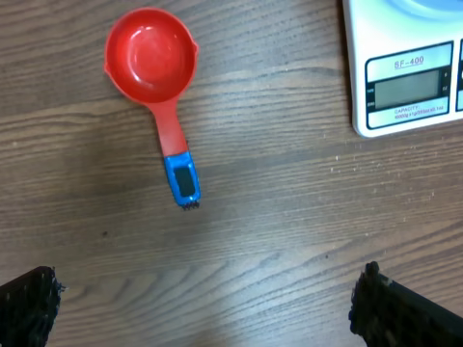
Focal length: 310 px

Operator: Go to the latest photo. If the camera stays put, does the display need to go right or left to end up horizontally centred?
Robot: Left
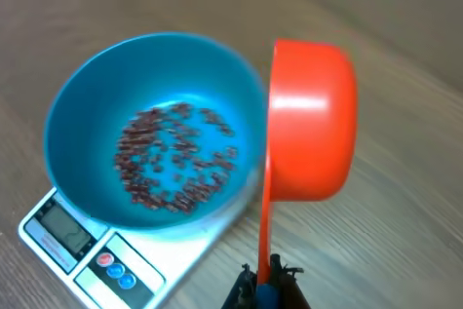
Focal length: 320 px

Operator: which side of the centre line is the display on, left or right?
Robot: Left
